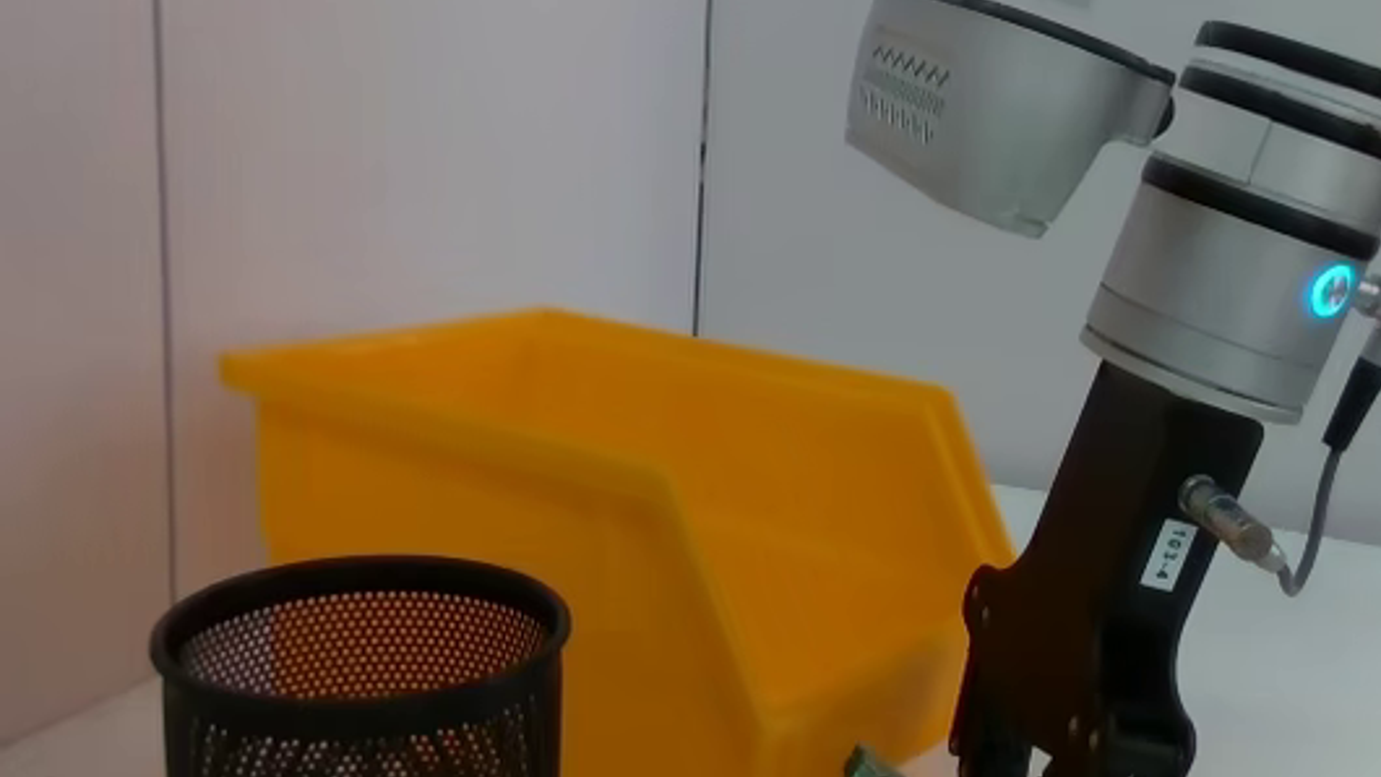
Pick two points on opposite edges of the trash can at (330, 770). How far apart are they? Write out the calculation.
Real size ≈ 7.4 cm
Endpoints: (168, 770), (556, 770)
Size in pixels = 556 − 168 = 388 px
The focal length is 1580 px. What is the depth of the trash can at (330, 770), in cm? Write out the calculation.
Distance from the camera = focal length × real size / size in pixels = 1580 × 7.4 / 388 = 30.1 cm
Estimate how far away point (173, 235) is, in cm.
52.0
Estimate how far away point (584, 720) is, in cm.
42.8
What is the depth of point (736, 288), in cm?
88.5
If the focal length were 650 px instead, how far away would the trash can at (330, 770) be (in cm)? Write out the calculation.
Distance from the camera = focal length × real size / size in pixels = 650 × 7.4 / 388 = 12.4 cm
